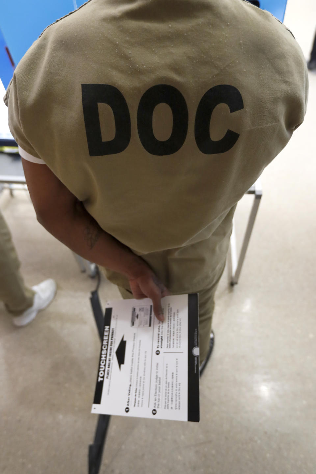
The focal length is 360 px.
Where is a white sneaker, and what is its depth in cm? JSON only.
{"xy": [38, 301], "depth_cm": 169.3}
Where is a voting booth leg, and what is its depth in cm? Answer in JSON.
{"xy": [247, 234], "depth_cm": 146.2}
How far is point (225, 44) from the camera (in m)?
0.566
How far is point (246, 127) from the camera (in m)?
0.598
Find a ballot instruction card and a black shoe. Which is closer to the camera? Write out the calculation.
Ballot instruction card: pixel (150, 359), depth ≈ 86.5 cm
Black shoe: pixel (208, 353), depth ≈ 152.4 cm
Compare the depths: 86.5 < 152.4
Closer: ballot instruction card
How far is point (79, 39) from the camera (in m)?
0.573
